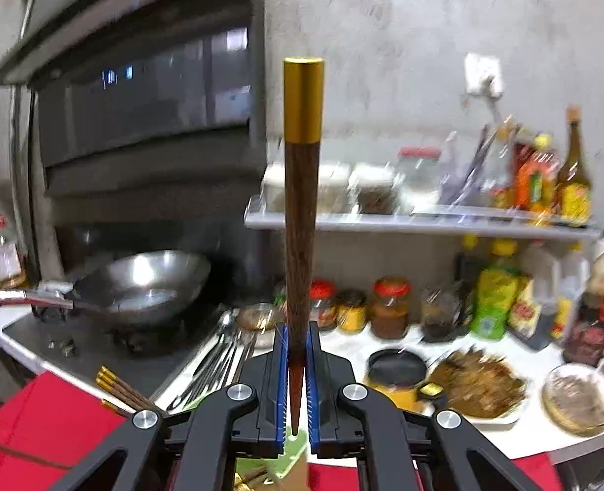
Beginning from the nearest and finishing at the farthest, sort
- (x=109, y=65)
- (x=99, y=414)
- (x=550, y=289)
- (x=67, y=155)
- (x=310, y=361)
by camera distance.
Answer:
(x=310, y=361) < (x=99, y=414) < (x=550, y=289) < (x=109, y=65) < (x=67, y=155)

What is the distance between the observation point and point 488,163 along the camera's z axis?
512 millimetres

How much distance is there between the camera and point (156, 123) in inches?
26.40

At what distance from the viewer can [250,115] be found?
62.4cm

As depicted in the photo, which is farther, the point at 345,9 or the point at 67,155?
the point at 67,155

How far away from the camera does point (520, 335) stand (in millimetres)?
569

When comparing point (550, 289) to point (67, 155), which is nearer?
point (550, 289)

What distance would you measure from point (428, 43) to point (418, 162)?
0.31 m

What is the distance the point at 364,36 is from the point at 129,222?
2.714 ft

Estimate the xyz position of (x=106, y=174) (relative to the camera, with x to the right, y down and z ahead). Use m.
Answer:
(-0.595, -0.224, 0.773)

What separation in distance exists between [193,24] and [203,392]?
81.5cm

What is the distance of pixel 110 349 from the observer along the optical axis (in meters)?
0.59

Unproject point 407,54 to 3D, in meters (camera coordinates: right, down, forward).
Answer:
(0.240, -0.433, 0.559)

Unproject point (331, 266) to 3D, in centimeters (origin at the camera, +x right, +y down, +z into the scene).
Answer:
(7.0, 5.2, 73.2)

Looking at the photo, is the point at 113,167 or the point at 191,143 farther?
the point at 113,167

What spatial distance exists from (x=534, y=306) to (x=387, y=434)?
701mm

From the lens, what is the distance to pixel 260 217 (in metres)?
0.60

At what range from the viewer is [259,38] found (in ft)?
1.90

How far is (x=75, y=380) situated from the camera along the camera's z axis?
46.5 centimetres

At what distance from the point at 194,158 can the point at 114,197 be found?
13.54 inches

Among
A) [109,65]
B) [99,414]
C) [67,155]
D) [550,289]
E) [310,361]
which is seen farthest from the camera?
[67,155]

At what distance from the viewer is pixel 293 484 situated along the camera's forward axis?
251 mm

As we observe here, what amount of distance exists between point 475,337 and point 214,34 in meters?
0.96
